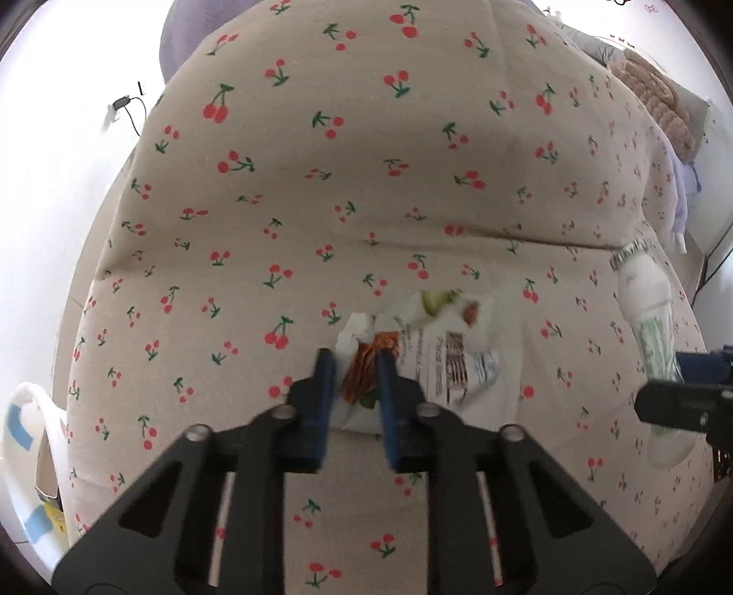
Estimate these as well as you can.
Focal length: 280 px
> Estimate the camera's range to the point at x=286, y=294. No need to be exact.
6 inches.
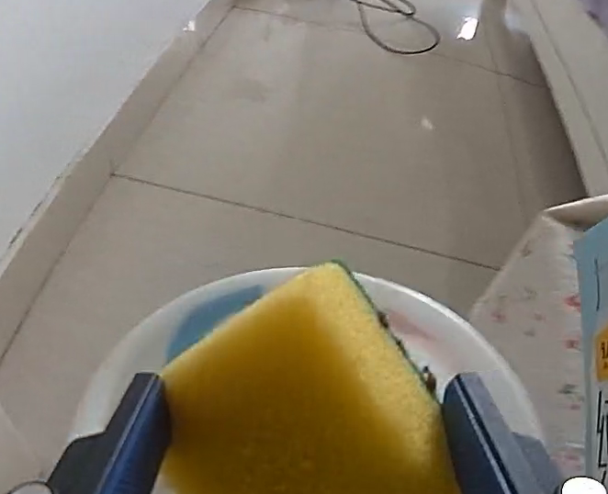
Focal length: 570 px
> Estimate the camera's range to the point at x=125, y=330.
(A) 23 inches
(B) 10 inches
A
